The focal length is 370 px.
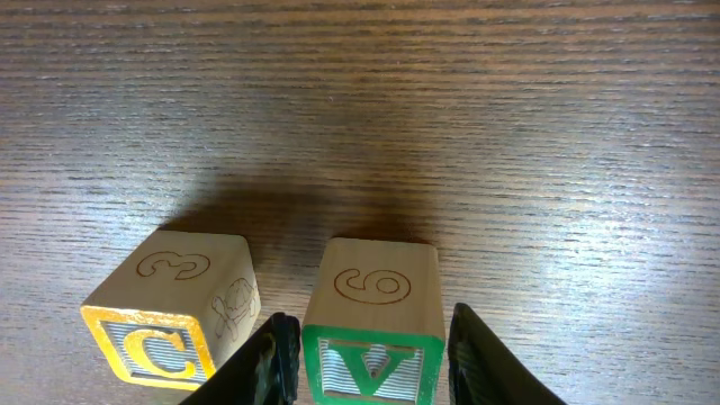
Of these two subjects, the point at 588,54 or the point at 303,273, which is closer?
the point at 588,54

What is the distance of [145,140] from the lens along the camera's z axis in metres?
0.093

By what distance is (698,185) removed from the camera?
82 mm

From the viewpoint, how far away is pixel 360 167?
0.295 ft

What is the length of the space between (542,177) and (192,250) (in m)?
0.092

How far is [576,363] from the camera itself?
4.60 inches

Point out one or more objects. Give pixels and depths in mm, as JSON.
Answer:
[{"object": "bench", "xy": [451, 113], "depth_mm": 81}]

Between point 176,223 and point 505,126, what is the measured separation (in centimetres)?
9.3

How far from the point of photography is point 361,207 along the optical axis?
3.77 inches

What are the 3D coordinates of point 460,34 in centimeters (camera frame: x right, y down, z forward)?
(2.0, -3.4, 7.2)

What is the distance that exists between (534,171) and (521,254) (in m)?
0.025

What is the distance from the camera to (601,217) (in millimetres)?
89

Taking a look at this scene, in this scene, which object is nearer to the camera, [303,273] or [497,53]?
[497,53]

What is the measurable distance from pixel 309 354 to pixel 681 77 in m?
0.096

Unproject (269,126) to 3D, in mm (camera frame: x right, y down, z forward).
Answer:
(-22, -18, 87)

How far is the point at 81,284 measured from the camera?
4.92 inches

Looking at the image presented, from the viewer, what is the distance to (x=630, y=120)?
0.077 metres
